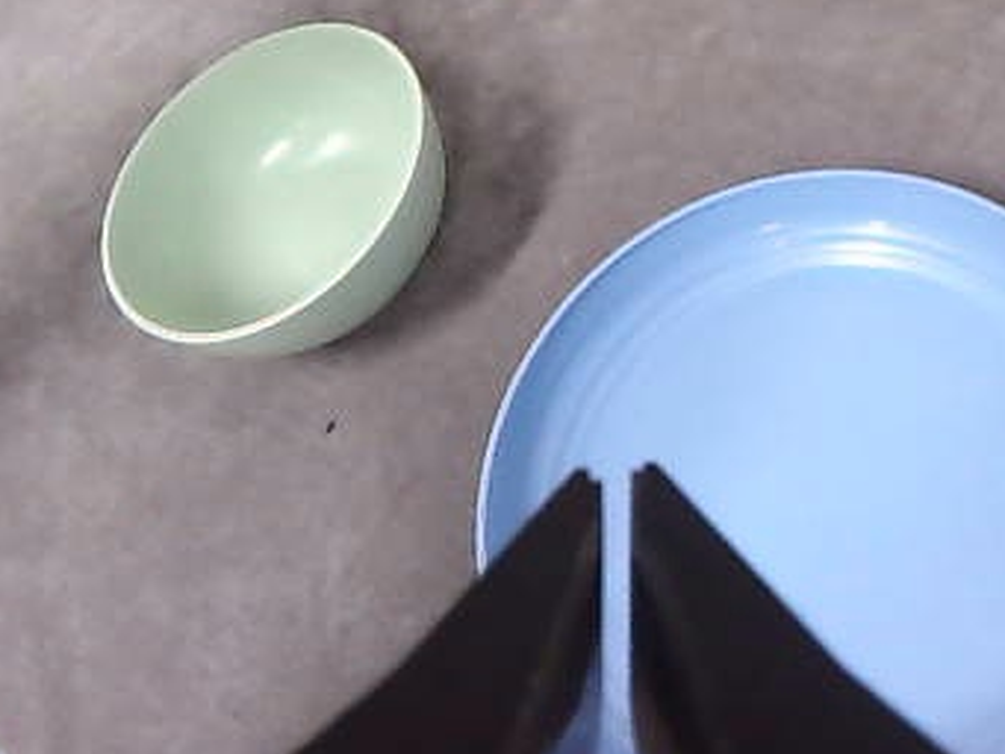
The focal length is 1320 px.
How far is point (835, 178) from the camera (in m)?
0.418
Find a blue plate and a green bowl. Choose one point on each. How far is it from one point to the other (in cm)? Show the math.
Blue plate: pixel (891, 387), depth ≈ 40.2 cm
Green bowl: pixel (275, 204), depth ≈ 54.6 cm
Offset in the image plane ≈ 22.9 cm
Depth offset = 54.6 − 40.2 = 14.4 cm
Straight-line distance = √(offset in the image plane² + depth offset²) = √(22.9² + 14.4²) = 27.1 cm
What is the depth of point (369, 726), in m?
0.080
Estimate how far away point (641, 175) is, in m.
0.480
